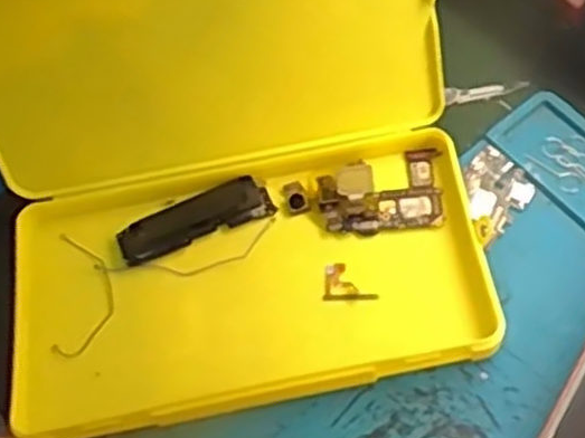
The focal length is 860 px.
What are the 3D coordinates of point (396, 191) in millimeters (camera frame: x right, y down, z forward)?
(46, -12, 376)

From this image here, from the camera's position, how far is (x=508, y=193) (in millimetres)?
375

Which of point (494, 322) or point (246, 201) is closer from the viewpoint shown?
point (494, 322)

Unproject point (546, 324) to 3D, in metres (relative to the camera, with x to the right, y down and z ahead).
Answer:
(0.104, 0.043, 0.347)

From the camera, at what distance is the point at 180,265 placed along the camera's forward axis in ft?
1.239

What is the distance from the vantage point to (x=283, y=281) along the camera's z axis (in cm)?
36.5

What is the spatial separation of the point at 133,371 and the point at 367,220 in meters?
0.113

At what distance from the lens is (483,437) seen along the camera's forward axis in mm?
330

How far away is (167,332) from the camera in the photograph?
0.361 metres

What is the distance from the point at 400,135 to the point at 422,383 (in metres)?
0.111

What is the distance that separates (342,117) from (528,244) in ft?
0.325

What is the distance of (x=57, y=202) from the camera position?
1.283 ft

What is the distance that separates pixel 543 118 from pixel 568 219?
0.176ft

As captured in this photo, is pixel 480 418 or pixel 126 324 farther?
pixel 126 324

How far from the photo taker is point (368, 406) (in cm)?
34.1

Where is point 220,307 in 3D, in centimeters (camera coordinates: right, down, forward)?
(-2.9, 3.6, 36.2)

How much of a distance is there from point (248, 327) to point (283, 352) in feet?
0.062

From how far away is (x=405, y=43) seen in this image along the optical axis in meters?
0.359

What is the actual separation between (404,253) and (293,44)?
99mm

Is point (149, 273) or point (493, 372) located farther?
point (149, 273)

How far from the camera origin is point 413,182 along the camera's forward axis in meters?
0.380
